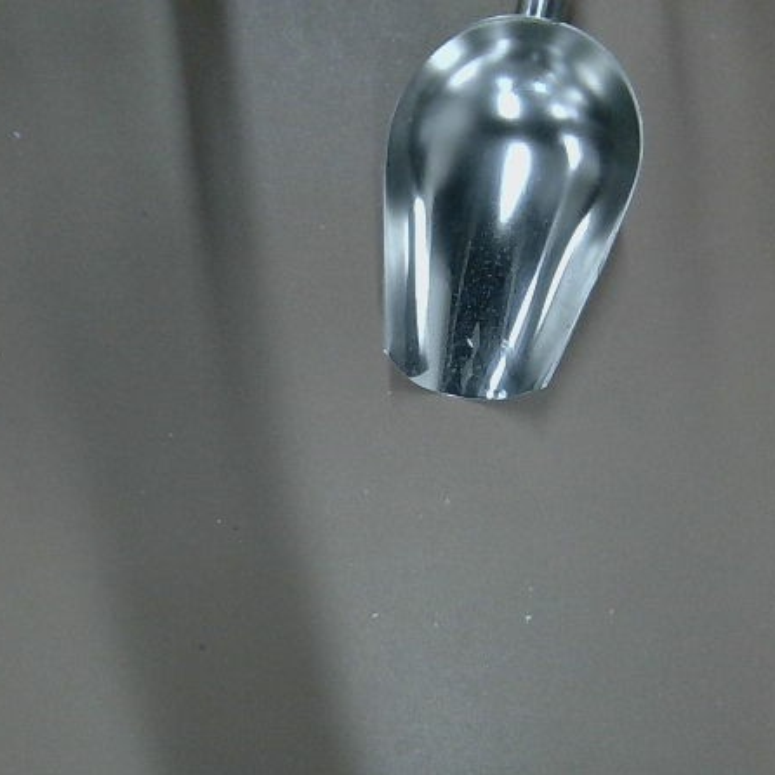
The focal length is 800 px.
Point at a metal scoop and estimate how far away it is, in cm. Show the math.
Pixel: (515, 131)
Edge pixels: (387, 194), (626, 204)
Size in the image = sqrt((626 - 387)**2 + (204 - 194)**2) = 239 px
Actual size ~ 9.5 cm
Distance from the camera = focal length * actual size / size in the image = 800 * 9.5 / 239 = 31.8 cm
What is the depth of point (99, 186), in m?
0.347
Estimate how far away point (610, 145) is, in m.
0.314
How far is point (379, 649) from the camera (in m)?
0.357
